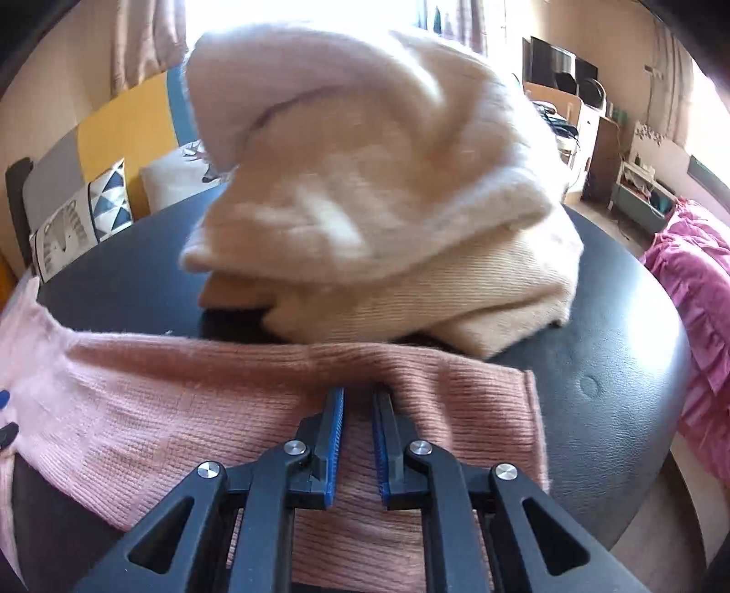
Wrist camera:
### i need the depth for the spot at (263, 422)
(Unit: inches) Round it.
~5 inches

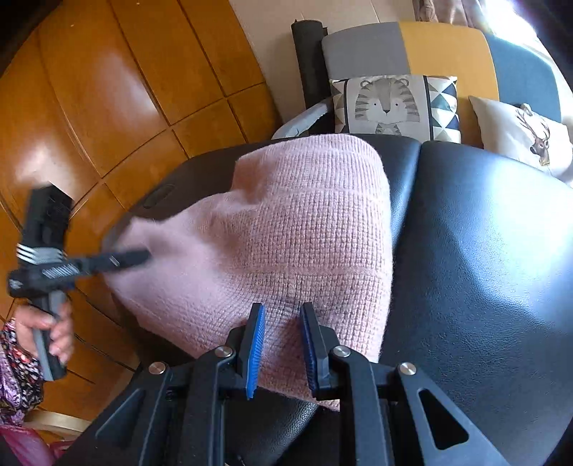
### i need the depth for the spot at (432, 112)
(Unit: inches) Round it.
~20 inches

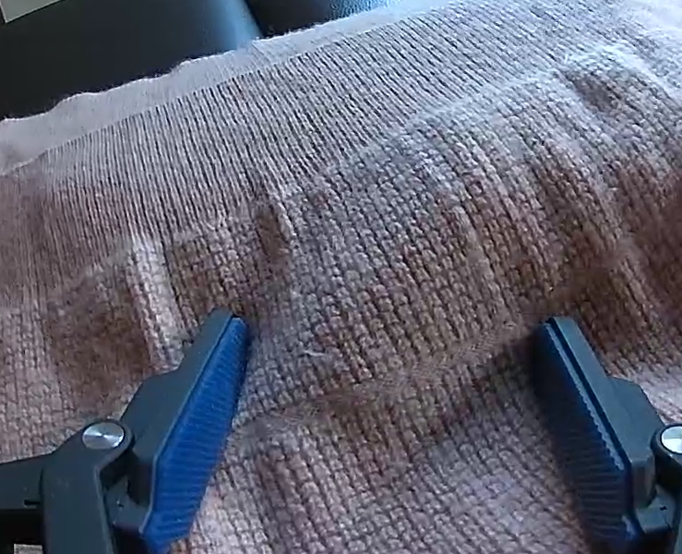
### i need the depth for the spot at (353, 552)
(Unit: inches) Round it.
~4 inches

